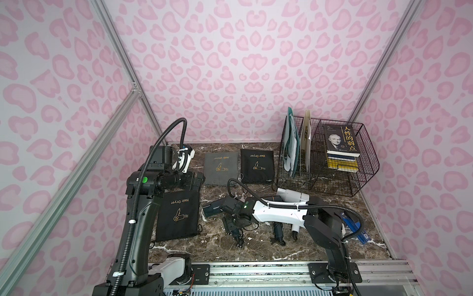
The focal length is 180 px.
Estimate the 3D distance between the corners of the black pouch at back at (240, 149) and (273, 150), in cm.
21.1
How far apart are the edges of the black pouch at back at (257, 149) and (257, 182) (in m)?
0.229
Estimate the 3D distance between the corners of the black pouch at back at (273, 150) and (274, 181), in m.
0.236
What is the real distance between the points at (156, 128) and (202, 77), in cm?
45.1
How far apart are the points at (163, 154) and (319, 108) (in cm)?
92.6
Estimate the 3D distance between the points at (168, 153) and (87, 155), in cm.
35.4
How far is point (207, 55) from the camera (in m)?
0.868
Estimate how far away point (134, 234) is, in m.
0.394
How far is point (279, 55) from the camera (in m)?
0.871
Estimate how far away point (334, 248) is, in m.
0.494
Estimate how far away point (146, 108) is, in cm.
103.1
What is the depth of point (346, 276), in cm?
63.0
